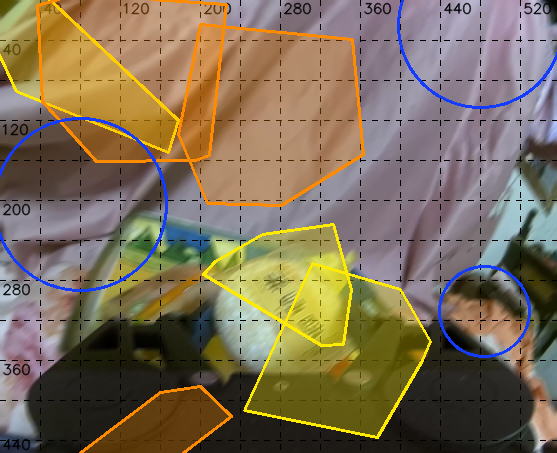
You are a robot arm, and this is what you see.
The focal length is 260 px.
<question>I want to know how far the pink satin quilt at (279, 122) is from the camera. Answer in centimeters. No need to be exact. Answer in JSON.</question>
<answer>{"value_cm": 38}</answer>
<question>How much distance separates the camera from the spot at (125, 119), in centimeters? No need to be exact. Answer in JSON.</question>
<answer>{"value_cm": 18}</answer>
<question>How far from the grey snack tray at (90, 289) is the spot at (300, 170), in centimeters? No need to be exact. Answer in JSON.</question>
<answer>{"value_cm": 33}</answer>
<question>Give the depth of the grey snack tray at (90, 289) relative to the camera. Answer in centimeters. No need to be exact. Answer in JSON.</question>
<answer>{"value_cm": 17}</answer>
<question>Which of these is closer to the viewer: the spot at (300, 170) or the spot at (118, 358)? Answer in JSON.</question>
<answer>{"value": "spot at (118, 358)"}</answer>
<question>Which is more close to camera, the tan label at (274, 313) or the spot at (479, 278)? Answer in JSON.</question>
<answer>{"value": "tan label at (274, 313)"}</answer>
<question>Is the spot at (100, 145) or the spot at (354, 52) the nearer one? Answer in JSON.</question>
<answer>{"value": "spot at (100, 145)"}</answer>
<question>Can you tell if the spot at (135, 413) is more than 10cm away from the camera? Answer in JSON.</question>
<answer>{"value": false}</answer>
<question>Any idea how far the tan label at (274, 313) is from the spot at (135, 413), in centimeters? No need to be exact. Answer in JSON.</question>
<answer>{"value_cm": 8}</answer>
